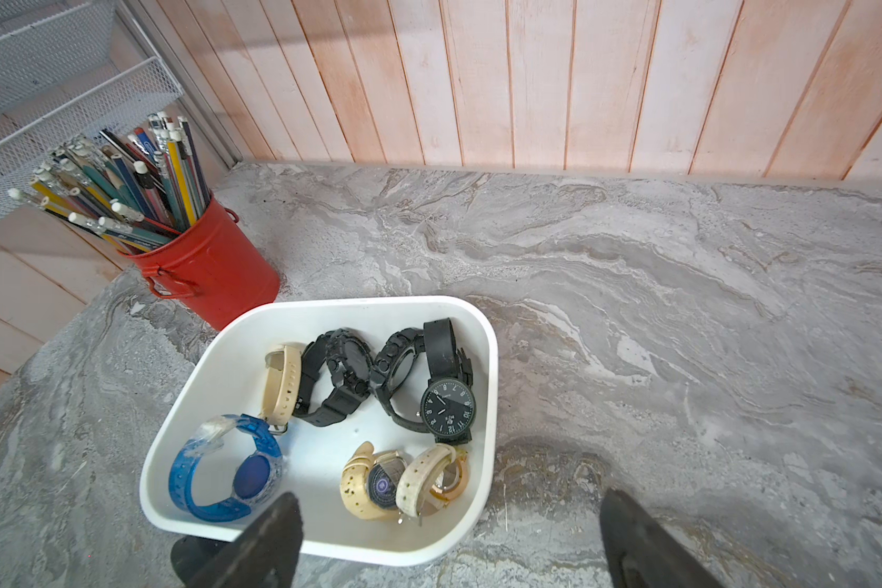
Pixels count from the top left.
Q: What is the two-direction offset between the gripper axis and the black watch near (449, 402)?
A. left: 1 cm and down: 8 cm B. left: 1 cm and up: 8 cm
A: A. left: 1 cm and down: 8 cm
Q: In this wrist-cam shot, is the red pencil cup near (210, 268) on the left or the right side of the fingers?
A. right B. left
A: B. left
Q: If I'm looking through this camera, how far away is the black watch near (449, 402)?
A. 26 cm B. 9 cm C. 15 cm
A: A. 26 cm
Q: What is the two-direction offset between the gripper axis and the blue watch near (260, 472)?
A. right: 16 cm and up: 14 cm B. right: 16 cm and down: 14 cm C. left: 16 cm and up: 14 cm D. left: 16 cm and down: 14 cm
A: D. left: 16 cm and down: 14 cm
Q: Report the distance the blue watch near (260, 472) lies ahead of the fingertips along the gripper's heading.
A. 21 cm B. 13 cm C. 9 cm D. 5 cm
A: B. 13 cm
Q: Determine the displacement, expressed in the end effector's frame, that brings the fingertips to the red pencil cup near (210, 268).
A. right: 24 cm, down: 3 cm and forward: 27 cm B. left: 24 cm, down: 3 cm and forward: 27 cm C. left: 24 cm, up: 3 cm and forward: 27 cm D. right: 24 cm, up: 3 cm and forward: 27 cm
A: B. left: 24 cm, down: 3 cm and forward: 27 cm
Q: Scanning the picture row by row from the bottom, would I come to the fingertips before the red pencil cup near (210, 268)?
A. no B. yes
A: B. yes
